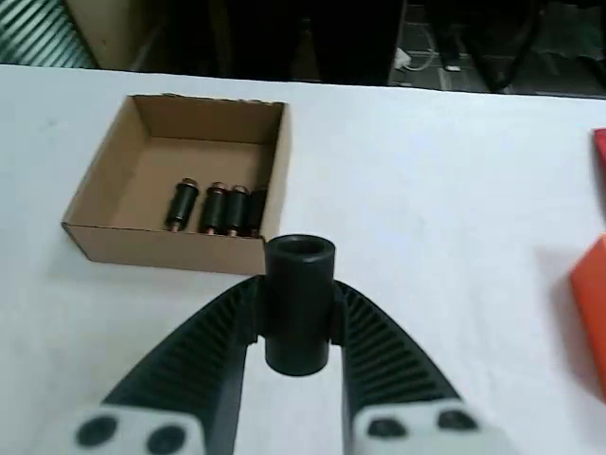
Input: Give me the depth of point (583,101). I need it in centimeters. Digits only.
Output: 46
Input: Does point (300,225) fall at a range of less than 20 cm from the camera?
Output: no
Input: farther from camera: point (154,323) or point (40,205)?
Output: point (40,205)
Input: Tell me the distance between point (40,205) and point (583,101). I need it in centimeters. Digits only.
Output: 55
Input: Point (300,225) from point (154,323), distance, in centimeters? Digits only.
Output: 14
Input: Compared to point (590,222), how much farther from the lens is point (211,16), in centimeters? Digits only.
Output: 69
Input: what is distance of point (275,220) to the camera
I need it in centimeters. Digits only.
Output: 34
